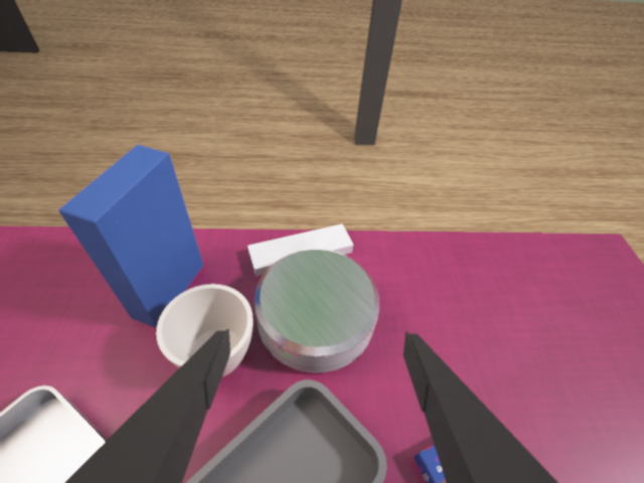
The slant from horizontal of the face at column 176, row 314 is 82°.
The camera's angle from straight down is 41°.
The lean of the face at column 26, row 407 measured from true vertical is 0°.
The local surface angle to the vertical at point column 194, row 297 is 7°.
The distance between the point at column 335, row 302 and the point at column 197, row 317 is 94 millimeters.
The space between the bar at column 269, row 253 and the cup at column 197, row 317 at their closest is 46 millimeters.
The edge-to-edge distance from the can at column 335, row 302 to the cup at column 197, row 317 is 5 millimeters.
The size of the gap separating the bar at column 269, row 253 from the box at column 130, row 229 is 38 millimeters.
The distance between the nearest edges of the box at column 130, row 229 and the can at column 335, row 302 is 59 millimeters.
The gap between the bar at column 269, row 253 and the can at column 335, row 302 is 9 millimeters.
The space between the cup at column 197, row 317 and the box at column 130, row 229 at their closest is 20 millimeters.
